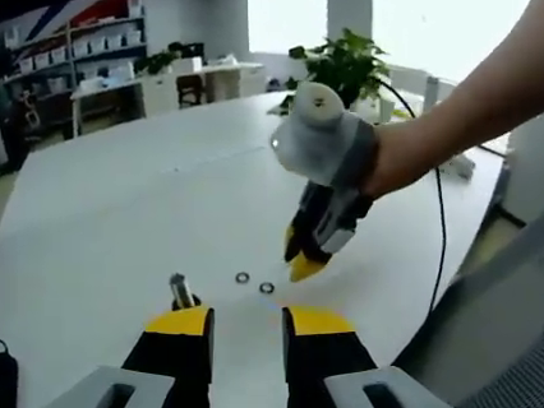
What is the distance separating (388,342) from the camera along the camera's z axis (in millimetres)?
274

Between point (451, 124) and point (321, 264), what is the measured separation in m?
0.186

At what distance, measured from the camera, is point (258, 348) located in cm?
27.4

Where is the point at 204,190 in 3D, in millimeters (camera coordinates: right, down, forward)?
(-139, -27, 551)

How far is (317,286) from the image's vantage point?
352 mm

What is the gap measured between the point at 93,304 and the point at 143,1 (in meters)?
5.613

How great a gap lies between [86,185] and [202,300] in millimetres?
468

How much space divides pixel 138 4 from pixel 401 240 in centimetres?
560.4

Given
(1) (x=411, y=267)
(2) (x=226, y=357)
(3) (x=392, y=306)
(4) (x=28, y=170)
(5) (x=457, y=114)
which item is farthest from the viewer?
(4) (x=28, y=170)

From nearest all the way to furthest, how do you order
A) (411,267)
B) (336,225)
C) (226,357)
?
(336,225) → (226,357) → (411,267)

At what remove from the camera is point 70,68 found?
3387 mm

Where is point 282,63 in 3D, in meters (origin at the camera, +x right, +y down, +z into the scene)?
(0.193, -2.004, 3.497)

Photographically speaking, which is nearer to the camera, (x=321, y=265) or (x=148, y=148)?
(x=321, y=265)

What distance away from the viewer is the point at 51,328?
0.804 feet

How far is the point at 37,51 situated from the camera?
2.891 m

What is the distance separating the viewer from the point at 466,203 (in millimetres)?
522

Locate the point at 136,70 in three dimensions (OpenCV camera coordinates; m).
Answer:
(-1.670, -1.665, 2.768)

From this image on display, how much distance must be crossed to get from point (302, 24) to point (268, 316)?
143.51 inches

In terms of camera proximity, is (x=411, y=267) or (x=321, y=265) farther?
(x=411, y=267)

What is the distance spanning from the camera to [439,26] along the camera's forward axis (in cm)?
168.1

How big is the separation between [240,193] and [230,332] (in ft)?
1.003

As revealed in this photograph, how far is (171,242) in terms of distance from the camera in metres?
0.413
